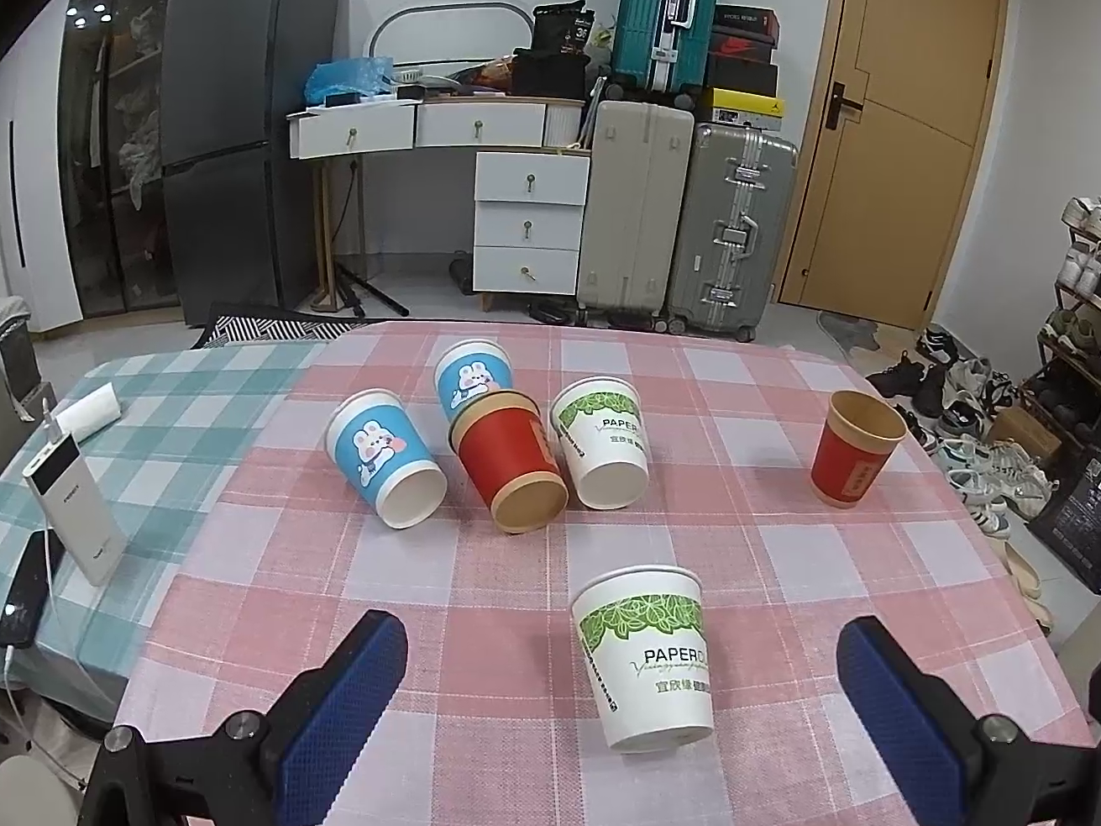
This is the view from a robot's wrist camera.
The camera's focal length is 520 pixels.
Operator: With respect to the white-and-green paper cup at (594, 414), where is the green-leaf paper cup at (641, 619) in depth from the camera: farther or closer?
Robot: closer
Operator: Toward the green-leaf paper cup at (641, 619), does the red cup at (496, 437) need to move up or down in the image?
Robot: down
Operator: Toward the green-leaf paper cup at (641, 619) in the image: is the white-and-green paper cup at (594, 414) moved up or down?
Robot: down
